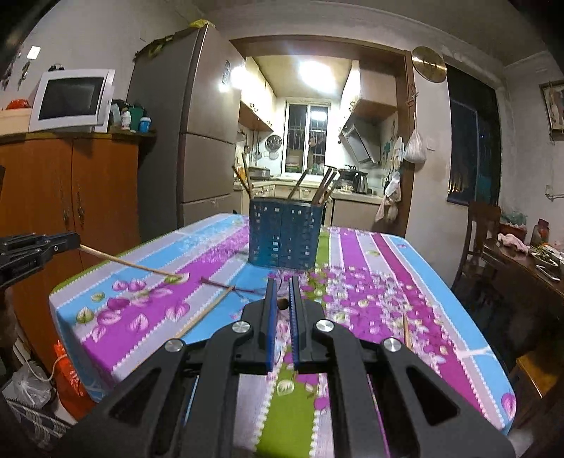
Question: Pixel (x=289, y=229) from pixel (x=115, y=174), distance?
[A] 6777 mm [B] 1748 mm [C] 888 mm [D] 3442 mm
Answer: [C] 888 mm

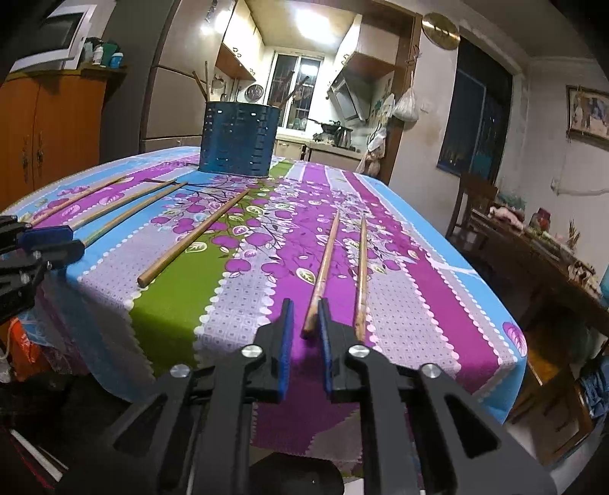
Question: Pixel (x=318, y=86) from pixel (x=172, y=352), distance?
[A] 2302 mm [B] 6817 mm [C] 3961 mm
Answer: [C] 3961 mm

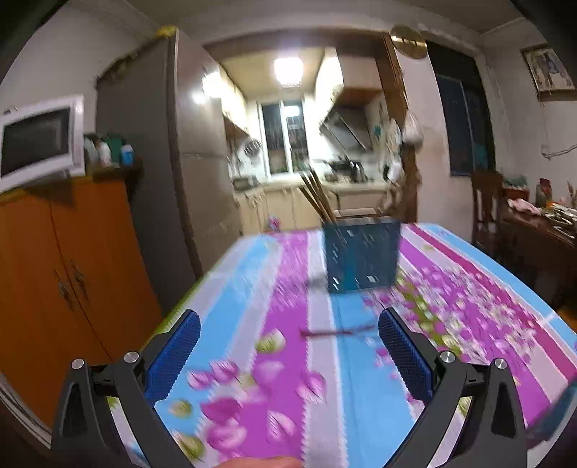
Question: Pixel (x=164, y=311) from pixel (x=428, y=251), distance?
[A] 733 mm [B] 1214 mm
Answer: [B] 1214 mm

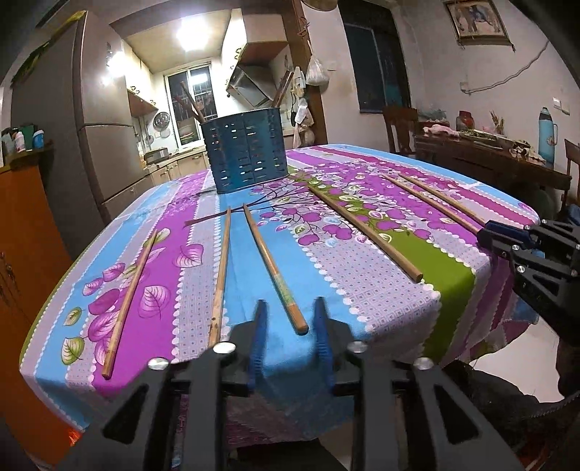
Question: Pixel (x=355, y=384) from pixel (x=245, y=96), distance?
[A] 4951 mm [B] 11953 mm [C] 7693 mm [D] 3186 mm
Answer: [D] 3186 mm

